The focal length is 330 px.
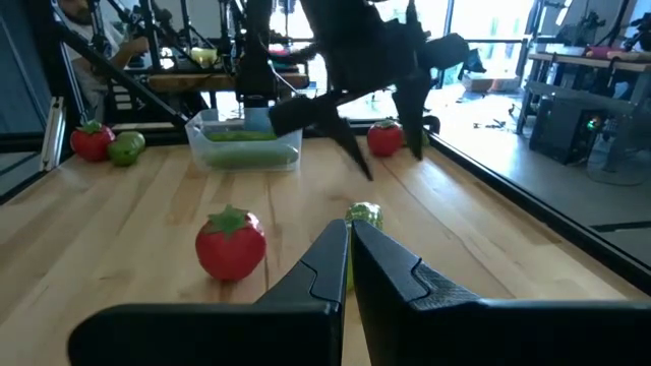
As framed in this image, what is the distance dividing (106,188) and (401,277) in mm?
572

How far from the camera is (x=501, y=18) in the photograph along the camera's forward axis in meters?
3.81

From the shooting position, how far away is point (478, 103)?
4.08 m

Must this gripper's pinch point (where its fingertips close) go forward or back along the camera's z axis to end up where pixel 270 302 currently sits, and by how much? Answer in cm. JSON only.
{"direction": "back", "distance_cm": 5.0}

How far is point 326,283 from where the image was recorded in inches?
2.59

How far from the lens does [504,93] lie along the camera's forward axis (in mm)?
4065

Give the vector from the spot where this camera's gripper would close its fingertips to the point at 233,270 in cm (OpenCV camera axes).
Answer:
(-9.4, 6.2, 20.0)

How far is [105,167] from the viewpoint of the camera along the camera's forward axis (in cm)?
59.3

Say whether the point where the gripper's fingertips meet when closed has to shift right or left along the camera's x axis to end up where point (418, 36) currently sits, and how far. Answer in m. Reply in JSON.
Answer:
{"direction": "right", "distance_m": 0.063}

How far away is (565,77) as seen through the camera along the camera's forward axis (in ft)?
9.81

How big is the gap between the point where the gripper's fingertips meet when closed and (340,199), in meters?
0.38

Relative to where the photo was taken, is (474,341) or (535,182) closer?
(474,341)

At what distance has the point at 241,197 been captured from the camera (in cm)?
49.4

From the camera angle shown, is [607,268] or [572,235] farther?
[572,235]

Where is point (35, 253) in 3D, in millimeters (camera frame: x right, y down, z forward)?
(-322, 78, 368)

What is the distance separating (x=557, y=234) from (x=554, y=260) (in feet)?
0.21

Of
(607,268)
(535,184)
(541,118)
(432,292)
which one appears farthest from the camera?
(541,118)

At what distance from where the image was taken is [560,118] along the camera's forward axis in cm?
273.1

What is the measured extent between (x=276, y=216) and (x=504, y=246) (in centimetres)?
28.4

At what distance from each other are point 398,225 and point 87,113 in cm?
65.9

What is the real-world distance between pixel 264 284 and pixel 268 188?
216mm

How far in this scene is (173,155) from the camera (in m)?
0.65

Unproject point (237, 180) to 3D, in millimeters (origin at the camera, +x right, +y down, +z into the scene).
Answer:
(-142, -6, 549)

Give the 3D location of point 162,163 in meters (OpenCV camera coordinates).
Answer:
(-0.297, -0.038, 0.611)

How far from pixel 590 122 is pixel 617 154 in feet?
1.02

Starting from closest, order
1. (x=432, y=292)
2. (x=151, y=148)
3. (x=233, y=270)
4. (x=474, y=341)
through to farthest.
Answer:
(x=474, y=341)
(x=432, y=292)
(x=233, y=270)
(x=151, y=148)

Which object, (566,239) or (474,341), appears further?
(566,239)
